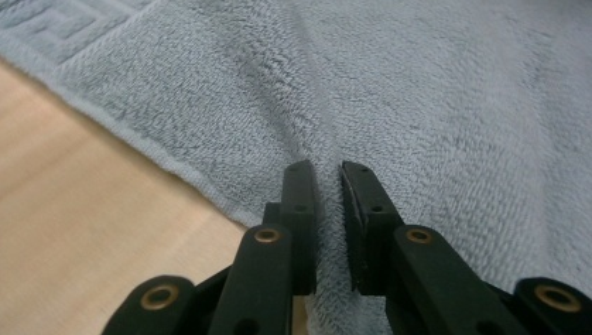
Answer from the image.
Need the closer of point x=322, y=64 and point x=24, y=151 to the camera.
point x=24, y=151
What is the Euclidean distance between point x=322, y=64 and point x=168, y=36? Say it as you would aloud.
seventy-five millimetres
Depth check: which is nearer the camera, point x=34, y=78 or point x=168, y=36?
point x=34, y=78
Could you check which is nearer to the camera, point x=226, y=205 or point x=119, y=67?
point x=226, y=205
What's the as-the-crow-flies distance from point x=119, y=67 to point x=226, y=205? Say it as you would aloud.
seventy-eight millimetres
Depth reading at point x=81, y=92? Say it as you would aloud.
one hundred fifteen millimetres
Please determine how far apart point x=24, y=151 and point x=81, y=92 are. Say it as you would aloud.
thirty millimetres
